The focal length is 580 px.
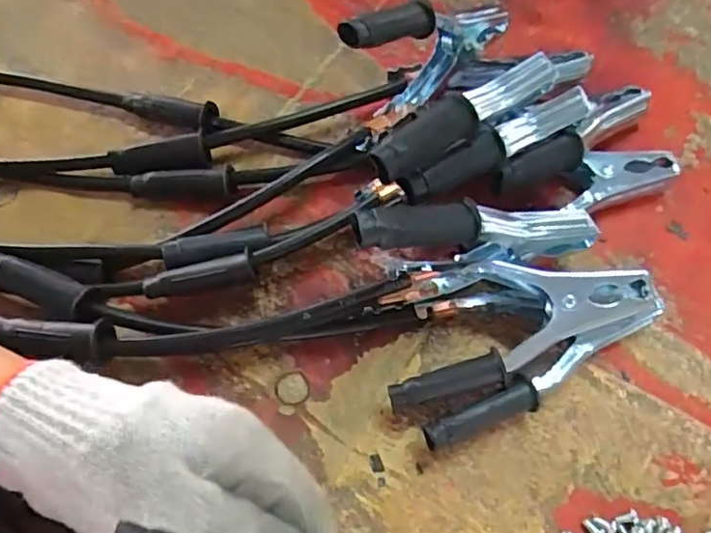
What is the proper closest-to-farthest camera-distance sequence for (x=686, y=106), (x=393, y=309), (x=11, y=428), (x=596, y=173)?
(x=11, y=428)
(x=393, y=309)
(x=596, y=173)
(x=686, y=106)

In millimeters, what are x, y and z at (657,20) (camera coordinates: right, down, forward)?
(231, -188, 453)

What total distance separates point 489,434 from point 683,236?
18.3cm

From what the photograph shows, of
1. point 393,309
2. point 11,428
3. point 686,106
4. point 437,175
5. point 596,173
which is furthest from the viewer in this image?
point 686,106

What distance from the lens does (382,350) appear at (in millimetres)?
332

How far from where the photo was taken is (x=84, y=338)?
293 mm

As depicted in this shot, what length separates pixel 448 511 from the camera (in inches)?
11.50

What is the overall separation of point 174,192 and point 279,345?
12.1 centimetres

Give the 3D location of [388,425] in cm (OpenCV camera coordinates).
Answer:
(1.8, 8.7, 31.2)

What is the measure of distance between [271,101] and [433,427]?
25.5 cm

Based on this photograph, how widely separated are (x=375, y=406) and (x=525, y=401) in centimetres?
8.0

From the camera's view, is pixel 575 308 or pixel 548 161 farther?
pixel 548 161

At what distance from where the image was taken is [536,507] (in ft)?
0.963

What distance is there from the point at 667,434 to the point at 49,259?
1.178 feet

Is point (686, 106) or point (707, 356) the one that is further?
point (686, 106)

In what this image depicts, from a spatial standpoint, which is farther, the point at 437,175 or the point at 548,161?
the point at 548,161

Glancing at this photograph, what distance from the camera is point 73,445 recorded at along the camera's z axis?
0.655 feet

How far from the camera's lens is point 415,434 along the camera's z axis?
0.308 metres

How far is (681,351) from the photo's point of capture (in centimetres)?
33.2

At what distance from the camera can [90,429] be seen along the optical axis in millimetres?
203

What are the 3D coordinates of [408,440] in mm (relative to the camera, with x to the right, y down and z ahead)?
(28, 95, 308)

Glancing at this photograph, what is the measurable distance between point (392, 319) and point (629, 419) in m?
0.142

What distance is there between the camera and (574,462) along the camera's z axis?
0.304m
